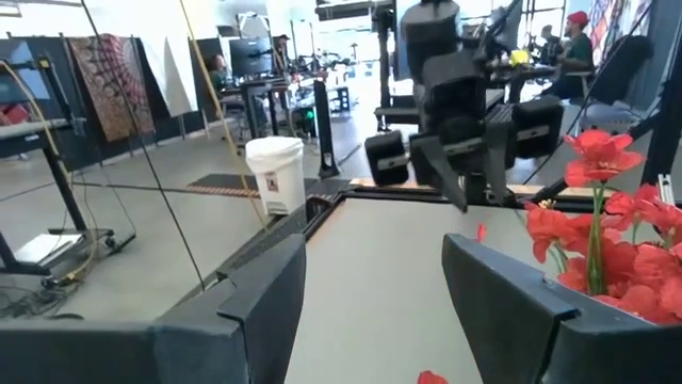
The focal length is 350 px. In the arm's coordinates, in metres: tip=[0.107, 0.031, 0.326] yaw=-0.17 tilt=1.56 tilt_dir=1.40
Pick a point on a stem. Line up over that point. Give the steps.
Stem: at (595, 265)
Going straight down, the gripper lands: below the picture
Gap right in the picture ≈ 0.127 m
Gap up in the picture ≈ 0.074 m
Picture right, in the arm's axes = (cos(yaw), sin(yaw)) = (cos(-0.17), sin(-0.17)) = (0.986, -0.169)
Picture up, in the arm's axes = (-sin(yaw), cos(yaw)) = (0.169, 0.986)
Move = gap right * picture right + gap up * picture up = 0.127 * (0.986, -0.169) + 0.074 * (0.169, 0.986) = (0.138, 0.052) m
New position = tip + move = (0.107, 0.031) + (0.138, 0.052) = (0.245, 0.083) m
Length of the move = sqrt(0.138^2 + 0.052^2) = 0.147 m
Lined up to begin with (within 0.02 m)? 0.147 >= 0.02, so no
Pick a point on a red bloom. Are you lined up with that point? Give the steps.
Red bloom: at (604, 159)
Going straight down, the gripper lands: below the picture
Gap right in the picture ≈ 0.131 m
Gap up in the picture ≈ 0.085 m
Picture right, in the arm's axes = (cos(yaw), sin(yaw)) = (cos(-0.17), sin(-0.17)) = (0.986, -0.169)
Picture up, in the arm's axes = (-sin(yaw), cos(yaw)) = (0.169, 0.986)
Move = gap right * picture right + gap up * picture up = 0.131 * (0.986, -0.169) + 0.085 * (0.169, 0.986) = (0.144, 0.062) m
New position = tip + move = (0.107, 0.031) + (0.144, 0.062) = (0.251, 0.093) m
Length of the move = sqrt(0.144^2 + 0.062^2) = 0.157 m
Lined up (within 0.02 m)? 0.157 >= 0.02, so no
